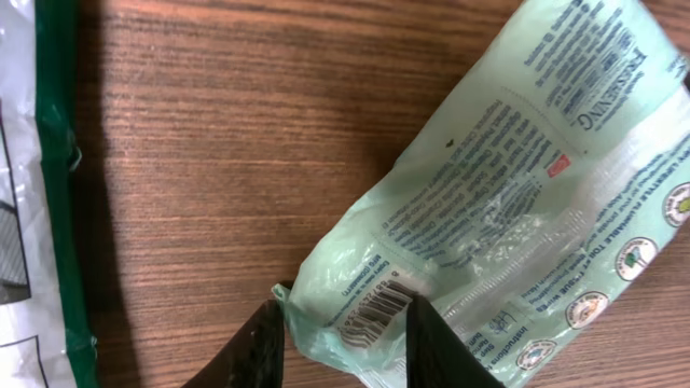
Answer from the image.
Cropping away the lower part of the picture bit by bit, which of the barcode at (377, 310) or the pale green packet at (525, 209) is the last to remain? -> the pale green packet
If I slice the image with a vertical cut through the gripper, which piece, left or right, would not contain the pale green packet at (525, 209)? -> left
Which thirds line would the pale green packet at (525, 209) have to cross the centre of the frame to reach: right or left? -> left
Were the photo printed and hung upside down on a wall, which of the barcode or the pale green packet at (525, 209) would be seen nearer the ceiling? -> the barcode
